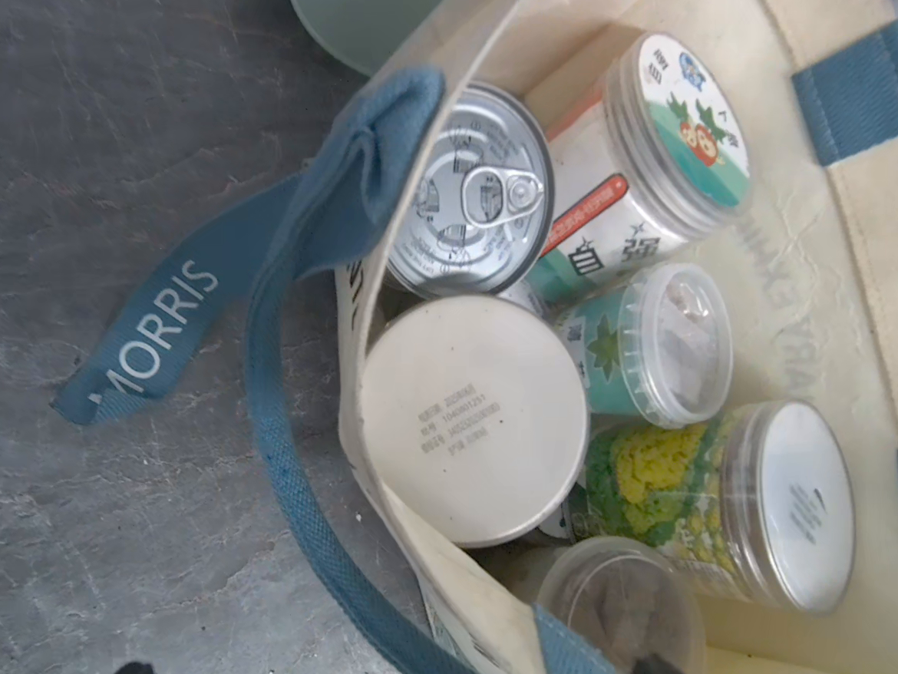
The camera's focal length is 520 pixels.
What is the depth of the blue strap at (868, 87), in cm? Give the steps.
Real size ≈ 3.8 cm
Opposite edges: (850, 45), (891, 138)
Apparent size = √((891 − 850)² + (138 − 45)²) = 102 px
Distance = focal length × real size / apparent size = 520 × 3.8 / 102 = 19.4 cm
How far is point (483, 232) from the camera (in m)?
0.201
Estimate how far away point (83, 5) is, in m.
0.274
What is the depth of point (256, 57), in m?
0.320
